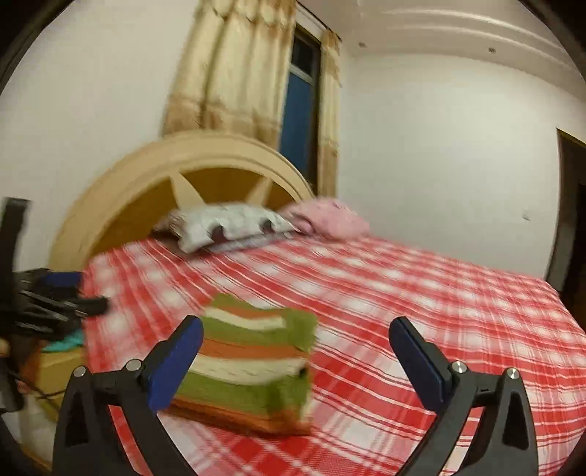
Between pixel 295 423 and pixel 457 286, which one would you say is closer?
pixel 295 423

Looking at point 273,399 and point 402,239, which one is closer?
point 273,399

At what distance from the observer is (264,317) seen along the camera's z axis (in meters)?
0.323

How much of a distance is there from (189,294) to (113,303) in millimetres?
208

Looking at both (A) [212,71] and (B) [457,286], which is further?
(A) [212,71]

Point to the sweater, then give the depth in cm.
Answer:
[249, 370], 23.6 cm

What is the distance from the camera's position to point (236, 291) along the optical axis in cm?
56.0

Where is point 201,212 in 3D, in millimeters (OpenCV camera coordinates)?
(-361, -151, 805)

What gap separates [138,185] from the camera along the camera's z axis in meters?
0.753

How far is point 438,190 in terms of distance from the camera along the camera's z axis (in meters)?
1.682

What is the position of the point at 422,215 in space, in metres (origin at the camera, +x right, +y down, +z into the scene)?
(1.158, -0.332, 1.804)

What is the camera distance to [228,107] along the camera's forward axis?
1.005 m

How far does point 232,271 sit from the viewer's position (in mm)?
681

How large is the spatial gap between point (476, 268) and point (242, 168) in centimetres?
143.8

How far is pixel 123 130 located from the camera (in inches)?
25.89

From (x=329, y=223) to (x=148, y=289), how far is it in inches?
37.41

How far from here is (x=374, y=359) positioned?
0.357 metres

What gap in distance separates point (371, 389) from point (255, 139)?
1393 mm
